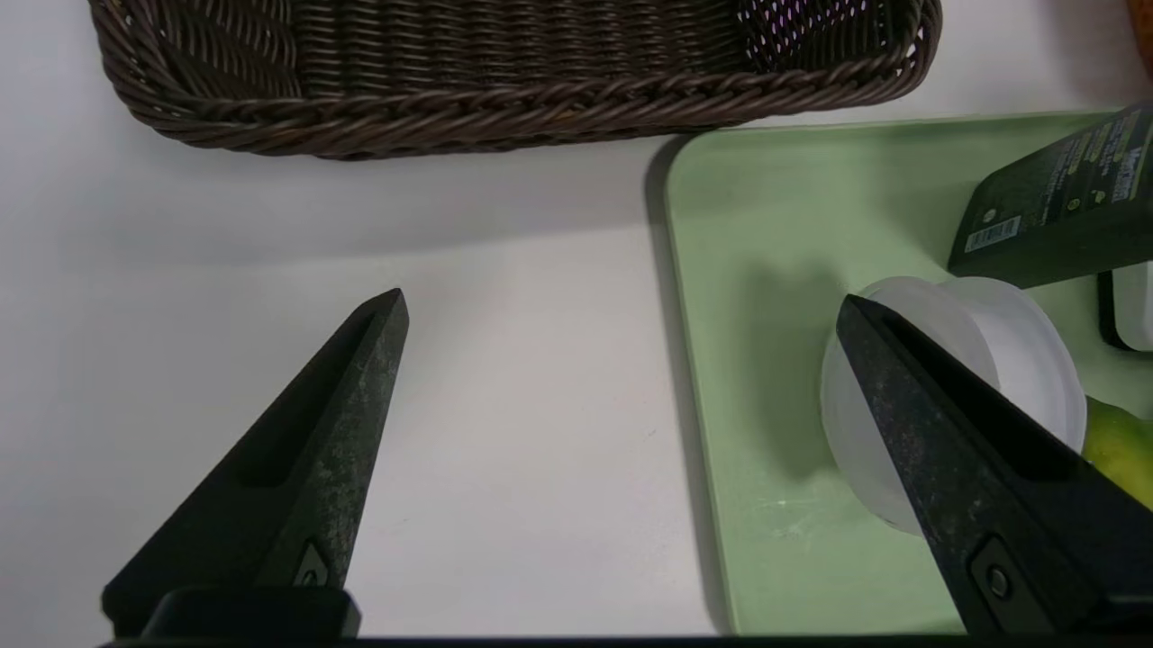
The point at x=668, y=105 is 10 cm above the table.
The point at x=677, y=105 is 10 cm above the table.
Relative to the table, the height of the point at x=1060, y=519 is 22 cm.
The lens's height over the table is 28 cm.
